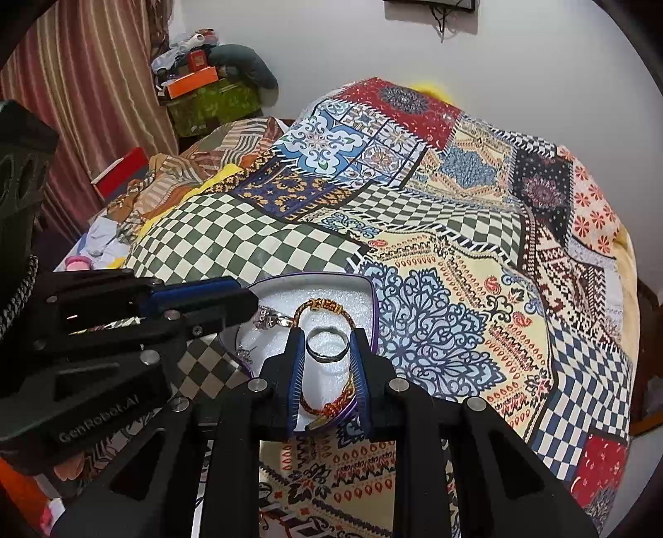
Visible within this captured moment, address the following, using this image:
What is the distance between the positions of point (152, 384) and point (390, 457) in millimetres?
115

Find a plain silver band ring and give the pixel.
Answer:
[327,357]

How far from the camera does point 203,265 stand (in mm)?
209

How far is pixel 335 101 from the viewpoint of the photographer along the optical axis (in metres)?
0.41

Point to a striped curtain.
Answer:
(83, 91)

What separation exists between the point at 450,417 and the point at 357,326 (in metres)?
0.09

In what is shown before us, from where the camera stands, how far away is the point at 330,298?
0.524 feet

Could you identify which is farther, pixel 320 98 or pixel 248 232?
pixel 320 98

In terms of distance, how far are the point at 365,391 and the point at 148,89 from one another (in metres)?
1.91

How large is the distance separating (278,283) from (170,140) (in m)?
1.80

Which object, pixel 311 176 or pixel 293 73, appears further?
pixel 293 73

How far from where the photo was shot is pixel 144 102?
1056 millimetres

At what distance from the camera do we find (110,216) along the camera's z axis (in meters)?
0.60

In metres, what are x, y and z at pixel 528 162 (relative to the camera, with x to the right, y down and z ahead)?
(0.432, -0.233, 0.368)

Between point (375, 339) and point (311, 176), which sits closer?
point (375, 339)

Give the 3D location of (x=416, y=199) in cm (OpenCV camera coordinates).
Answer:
(12.2, -9.6, 30.8)

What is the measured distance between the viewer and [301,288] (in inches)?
6.42

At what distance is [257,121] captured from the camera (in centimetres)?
83.9

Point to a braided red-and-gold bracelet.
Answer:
(324, 306)

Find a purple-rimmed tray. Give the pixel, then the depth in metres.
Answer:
[315, 276], 0.162 metres

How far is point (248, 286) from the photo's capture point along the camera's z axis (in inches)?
6.49
